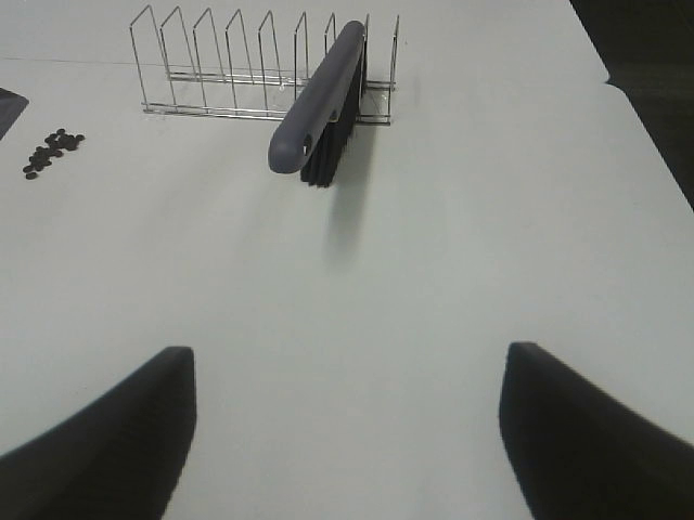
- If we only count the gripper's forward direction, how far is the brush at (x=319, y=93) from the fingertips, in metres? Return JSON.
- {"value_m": 0.357}
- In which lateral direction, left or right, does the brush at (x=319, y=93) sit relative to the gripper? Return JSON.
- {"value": "left"}
